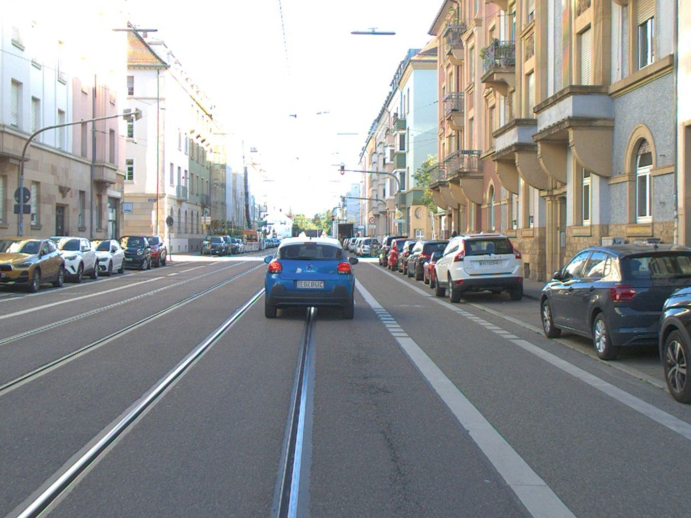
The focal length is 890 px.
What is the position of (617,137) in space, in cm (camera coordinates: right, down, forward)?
(696, -295, 2256)

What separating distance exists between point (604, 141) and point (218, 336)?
13081mm

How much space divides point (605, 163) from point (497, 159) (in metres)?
9.83

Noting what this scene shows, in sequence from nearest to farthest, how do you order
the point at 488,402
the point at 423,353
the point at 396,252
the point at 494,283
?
the point at 488,402, the point at 423,353, the point at 494,283, the point at 396,252

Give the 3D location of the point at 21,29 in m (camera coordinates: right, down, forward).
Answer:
(-12.98, -8.75, 35.19)

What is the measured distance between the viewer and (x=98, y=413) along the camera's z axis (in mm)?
7793

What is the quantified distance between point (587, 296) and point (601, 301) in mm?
601

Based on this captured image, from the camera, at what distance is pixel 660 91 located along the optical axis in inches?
777

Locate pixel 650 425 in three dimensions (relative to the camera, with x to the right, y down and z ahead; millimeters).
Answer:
(2588, 1347, 7549)

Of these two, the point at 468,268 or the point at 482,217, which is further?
the point at 482,217

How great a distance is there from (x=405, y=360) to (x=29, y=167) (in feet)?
100

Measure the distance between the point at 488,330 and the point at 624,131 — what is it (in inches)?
368

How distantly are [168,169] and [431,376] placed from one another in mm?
64702

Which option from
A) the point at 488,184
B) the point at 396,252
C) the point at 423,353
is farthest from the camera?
the point at 396,252

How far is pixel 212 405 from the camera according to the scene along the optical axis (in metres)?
8.05

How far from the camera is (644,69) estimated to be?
20.3 m

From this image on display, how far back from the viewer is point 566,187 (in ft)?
86.9

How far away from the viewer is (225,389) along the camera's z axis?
351 inches

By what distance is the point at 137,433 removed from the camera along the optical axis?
6.94 meters

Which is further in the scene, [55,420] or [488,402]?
[488,402]

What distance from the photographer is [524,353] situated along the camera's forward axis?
39.7ft

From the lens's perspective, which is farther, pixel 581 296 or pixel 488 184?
pixel 488 184

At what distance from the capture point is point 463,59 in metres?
45.6
